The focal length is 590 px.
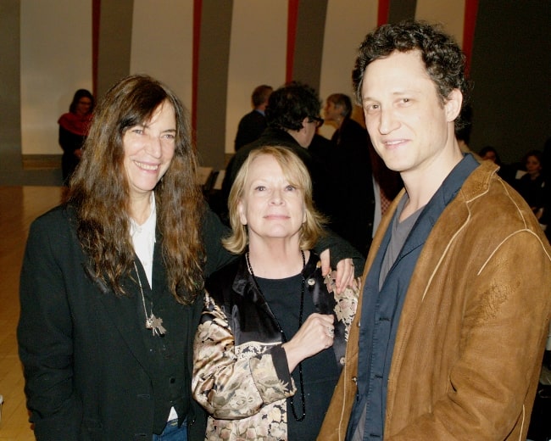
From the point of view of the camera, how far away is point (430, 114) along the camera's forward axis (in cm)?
155

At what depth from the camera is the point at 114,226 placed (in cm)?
197

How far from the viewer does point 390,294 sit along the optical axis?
1.61 meters

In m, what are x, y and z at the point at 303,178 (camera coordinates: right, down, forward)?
(0.10, -0.15, 2.16)

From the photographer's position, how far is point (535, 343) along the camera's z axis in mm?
1268

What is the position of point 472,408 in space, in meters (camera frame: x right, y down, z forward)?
(0.43, 0.41, 1.28)

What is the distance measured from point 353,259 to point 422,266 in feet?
2.41

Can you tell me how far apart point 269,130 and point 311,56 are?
805 centimetres

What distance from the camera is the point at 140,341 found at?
1958 millimetres

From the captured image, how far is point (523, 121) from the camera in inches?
471

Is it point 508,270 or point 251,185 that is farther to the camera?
point 251,185

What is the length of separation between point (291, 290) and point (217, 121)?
10001 millimetres

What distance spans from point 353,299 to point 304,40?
34.1 ft

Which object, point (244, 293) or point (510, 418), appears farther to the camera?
point (244, 293)

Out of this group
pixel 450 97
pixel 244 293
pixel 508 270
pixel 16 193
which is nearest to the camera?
pixel 508 270

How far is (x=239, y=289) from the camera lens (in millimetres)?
2043

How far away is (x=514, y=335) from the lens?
1241mm

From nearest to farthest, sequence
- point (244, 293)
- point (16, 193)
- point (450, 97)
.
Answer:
1. point (450, 97)
2. point (244, 293)
3. point (16, 193)

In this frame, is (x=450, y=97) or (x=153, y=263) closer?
(x=450, y=97)

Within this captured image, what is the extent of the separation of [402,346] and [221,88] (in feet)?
35.1

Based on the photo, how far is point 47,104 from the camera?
11688 mm

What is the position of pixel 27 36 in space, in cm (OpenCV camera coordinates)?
(-484, -360, 1145)

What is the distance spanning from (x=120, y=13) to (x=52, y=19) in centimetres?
135
